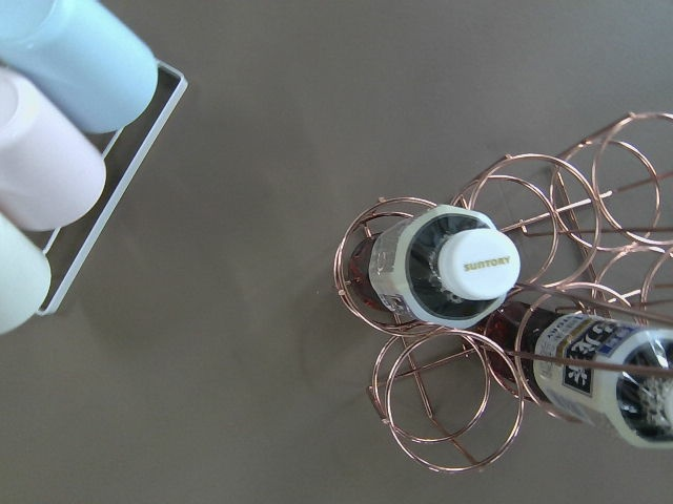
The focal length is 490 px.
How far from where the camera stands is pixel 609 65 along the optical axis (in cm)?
43.1

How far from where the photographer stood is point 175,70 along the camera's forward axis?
1.366ft

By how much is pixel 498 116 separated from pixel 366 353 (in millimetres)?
235

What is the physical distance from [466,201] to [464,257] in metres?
0.207

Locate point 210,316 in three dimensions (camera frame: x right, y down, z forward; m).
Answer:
(-0.104, 0.051, 0.405)

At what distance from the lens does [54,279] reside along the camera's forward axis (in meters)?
0.397

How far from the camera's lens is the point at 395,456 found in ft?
1.317

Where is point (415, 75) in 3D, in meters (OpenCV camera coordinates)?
(0.069, -0.157, 0.425)

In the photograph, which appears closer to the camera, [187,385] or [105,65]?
[105,65]

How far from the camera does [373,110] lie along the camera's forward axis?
42.2 centimetres

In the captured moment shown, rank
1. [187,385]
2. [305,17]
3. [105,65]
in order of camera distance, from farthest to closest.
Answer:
[305,17]
[187,385]
[105,65]

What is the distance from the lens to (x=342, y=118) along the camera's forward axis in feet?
1.380

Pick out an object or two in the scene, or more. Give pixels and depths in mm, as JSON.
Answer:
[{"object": "basket", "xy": [453, 419], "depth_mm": 405}]

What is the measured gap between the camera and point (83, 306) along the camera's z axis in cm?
40.1

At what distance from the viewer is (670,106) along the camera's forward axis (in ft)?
1.412

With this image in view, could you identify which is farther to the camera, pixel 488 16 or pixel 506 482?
pixel 488 16

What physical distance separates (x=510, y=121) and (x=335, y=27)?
0.172 metres
